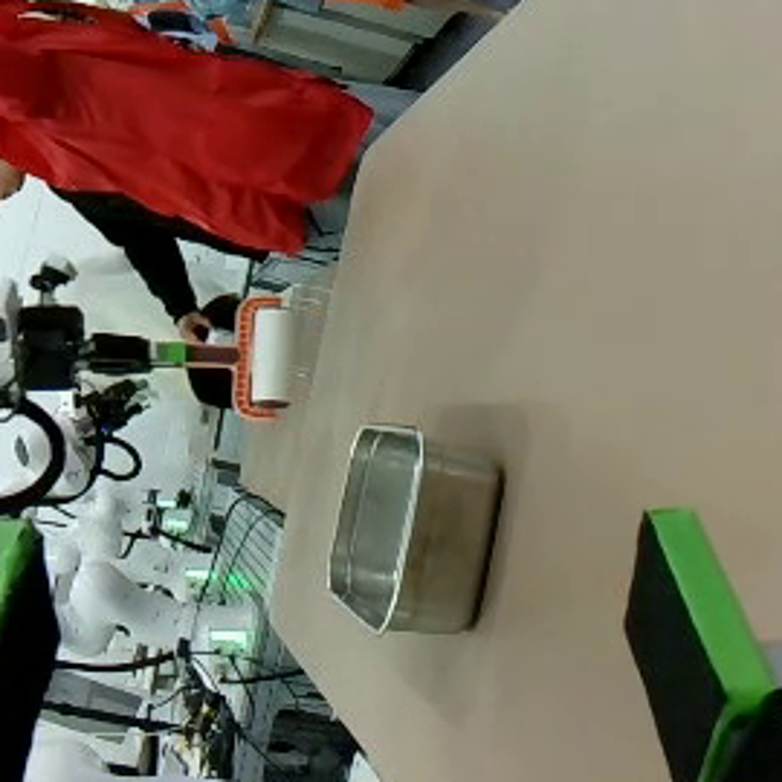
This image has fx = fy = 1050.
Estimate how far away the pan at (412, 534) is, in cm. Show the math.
Actual size ≈ 11.0 cm
Edges: (395, 630), (432, 445)
Size in the image = √((432 - 395)² + (630 - 445)²) = 189 px
Distance from the camera = focal length × actual size / size in the image = 1050 × 11.0 / 189 = 61.1 cm
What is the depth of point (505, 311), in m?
0.68
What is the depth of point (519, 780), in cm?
48.1
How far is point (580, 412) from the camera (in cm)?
53.5
